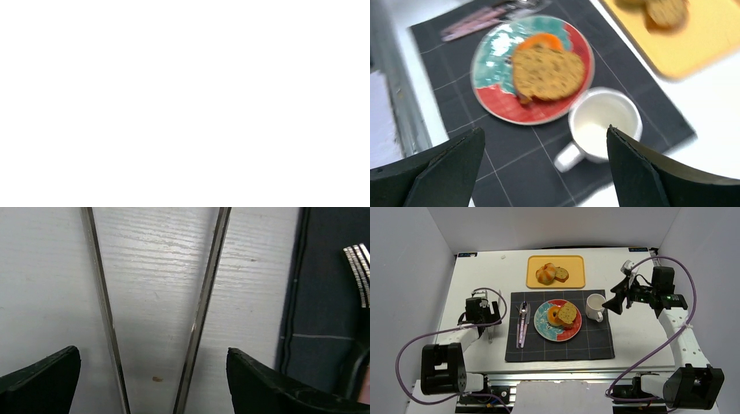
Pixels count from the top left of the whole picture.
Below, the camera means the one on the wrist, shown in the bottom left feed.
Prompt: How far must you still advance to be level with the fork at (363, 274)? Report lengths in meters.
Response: About 0.048 meters.

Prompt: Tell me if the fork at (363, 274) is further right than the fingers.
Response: yes

